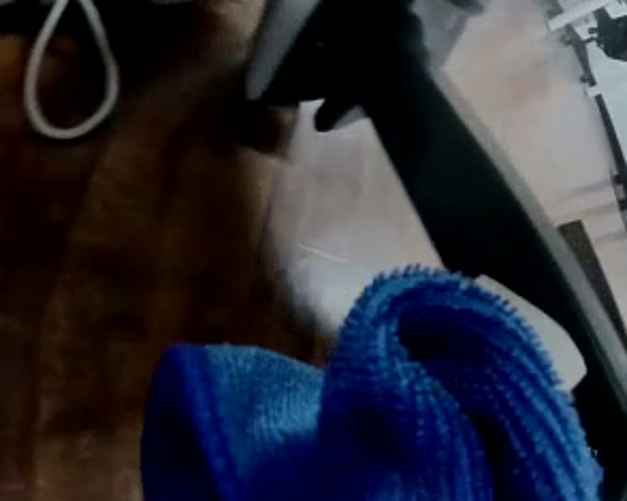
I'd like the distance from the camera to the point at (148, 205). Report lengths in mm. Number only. 183
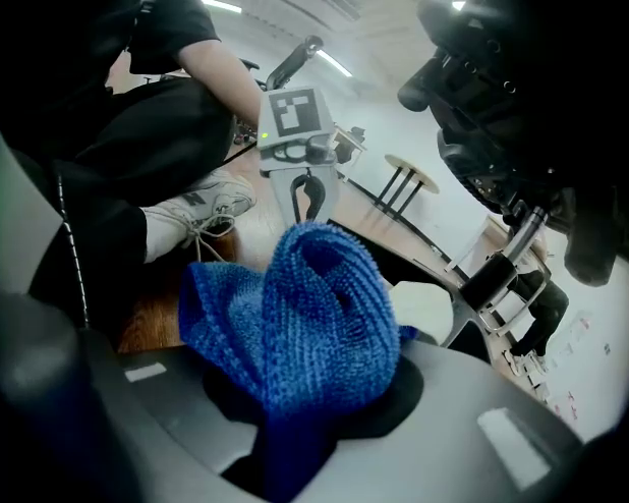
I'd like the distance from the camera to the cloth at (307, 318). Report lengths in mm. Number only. 58
